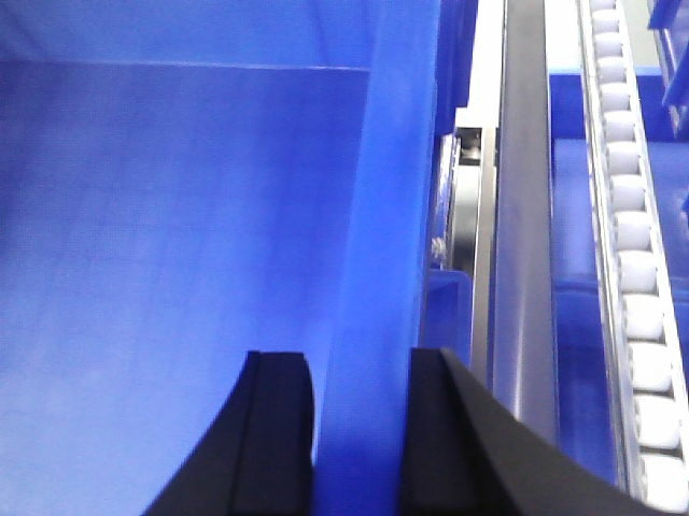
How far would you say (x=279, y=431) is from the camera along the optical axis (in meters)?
0.086

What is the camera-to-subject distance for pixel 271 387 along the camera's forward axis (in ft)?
0.320

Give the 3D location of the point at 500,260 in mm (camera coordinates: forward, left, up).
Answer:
(369, -108, -14)

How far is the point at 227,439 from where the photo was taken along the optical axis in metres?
0.084

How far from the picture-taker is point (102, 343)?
10.95 inches

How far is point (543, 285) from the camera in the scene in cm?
36.8

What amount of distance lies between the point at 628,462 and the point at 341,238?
8.67 inches

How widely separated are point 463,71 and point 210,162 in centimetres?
15.7

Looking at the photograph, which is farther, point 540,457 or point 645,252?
point 645,252

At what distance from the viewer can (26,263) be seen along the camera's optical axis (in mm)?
307

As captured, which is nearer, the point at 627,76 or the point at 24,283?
the point at 24,283

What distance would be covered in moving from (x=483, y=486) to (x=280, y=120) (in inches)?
10.52

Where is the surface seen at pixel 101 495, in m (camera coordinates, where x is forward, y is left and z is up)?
(0.250, 0.113, -0.119)

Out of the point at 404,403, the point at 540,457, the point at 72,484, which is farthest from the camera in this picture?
the point at 72,484

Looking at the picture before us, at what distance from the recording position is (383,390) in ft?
0.321

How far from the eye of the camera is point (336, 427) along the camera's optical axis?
9.5 cm

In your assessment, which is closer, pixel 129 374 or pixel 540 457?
pixel 540 457

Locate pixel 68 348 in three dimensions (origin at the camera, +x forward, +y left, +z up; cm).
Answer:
(28.0, 14.4, -5.7)

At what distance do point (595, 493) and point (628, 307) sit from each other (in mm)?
350

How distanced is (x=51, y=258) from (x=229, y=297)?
11.1 cm

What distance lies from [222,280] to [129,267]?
0.178 ft

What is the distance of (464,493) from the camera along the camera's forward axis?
75mm

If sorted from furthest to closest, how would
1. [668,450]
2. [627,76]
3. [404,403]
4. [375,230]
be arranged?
[627,76]
[668,450]
[375,230]
[404,403]
